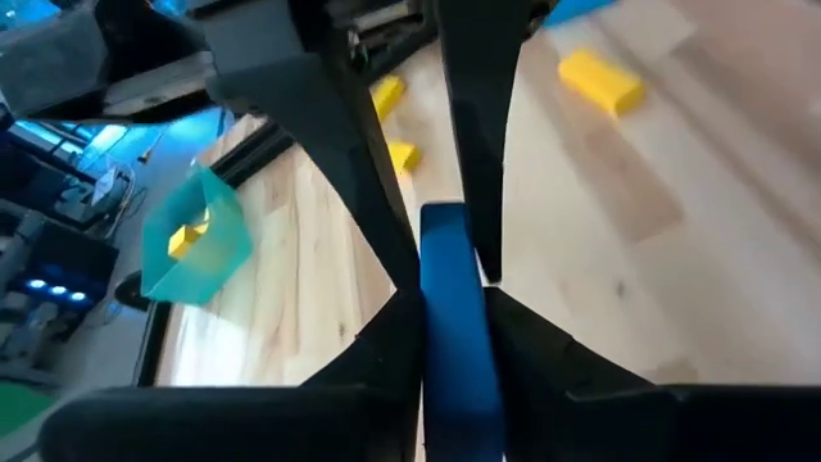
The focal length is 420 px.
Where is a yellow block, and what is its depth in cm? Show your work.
Position in the image: (611, 87)
Edge pixels: (590, 97), (611, 65)
Span in the image = sqrt((611 - 590)^2 + (97 - 65)^2) = 38 px
Actual span: about 3.1 cm
Depth = focal length * actual span / span in the image = 420 * 3.1 / 38 = 34.3 cm
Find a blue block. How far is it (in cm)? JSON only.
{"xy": [459, 383], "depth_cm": 7.5}
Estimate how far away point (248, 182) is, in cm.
63.0
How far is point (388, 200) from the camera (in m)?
0.118
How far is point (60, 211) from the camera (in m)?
3.582
